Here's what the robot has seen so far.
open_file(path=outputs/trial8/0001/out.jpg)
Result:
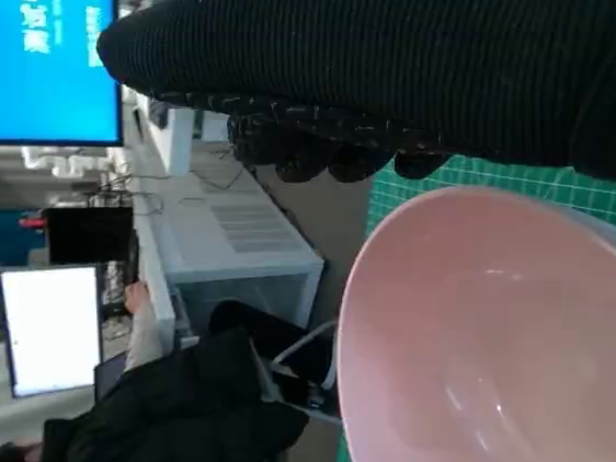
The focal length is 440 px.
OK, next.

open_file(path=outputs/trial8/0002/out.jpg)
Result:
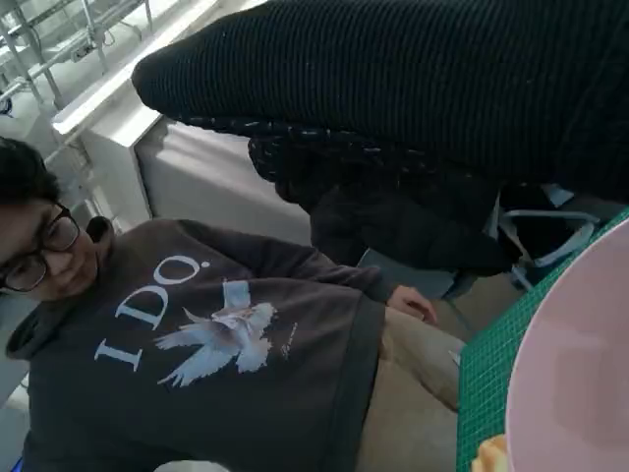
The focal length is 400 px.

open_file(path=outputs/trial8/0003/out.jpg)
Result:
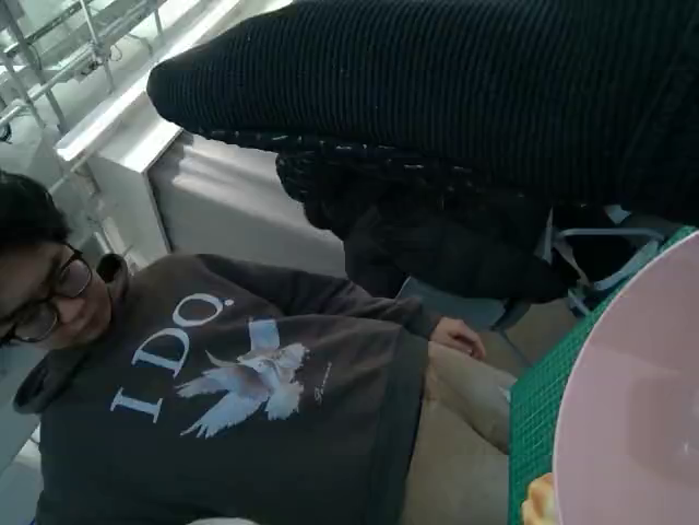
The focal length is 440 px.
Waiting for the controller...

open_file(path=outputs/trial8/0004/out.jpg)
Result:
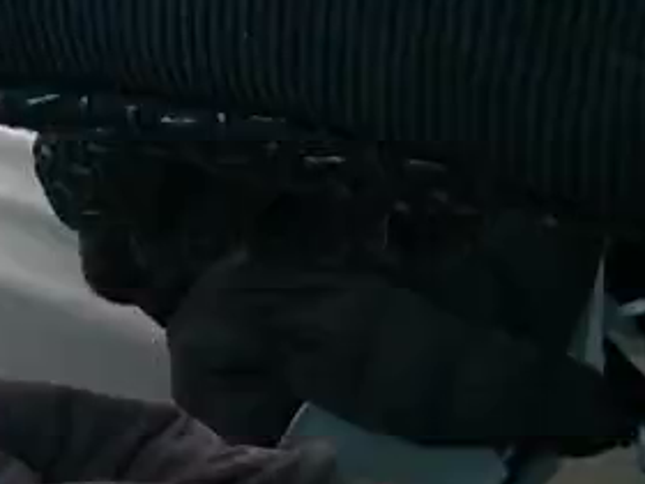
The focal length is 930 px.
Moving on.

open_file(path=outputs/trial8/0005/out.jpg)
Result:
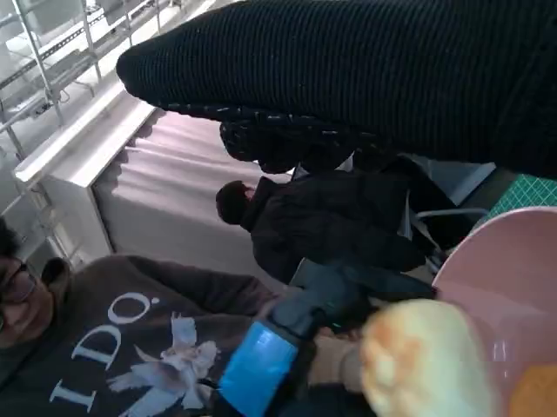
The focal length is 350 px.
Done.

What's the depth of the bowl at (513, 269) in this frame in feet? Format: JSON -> {"result_ft": 0.8}
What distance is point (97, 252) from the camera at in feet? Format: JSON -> {"result_ft": 12.1}
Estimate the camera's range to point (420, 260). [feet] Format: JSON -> {"result_ft": 4.1}
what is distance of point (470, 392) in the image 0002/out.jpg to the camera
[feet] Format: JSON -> {"result_ft": 1.5}
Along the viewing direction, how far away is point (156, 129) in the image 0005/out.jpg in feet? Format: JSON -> {"result_ft": 11.8}
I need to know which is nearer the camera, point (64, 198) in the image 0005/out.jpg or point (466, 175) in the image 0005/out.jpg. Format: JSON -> {"result": "point (466, 175) in the image 0005/out.jpg"}
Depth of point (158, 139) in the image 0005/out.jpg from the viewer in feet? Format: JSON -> {"result_ft": 11.5}
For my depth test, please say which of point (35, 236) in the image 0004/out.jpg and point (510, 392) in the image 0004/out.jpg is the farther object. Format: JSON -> {"result": "point (35, 236) in the image 0004/out.jpg"}
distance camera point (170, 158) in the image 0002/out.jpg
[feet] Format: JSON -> {"result_ft": 10.3}
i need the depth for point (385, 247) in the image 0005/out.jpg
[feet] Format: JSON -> {"result_ft": 4.0}
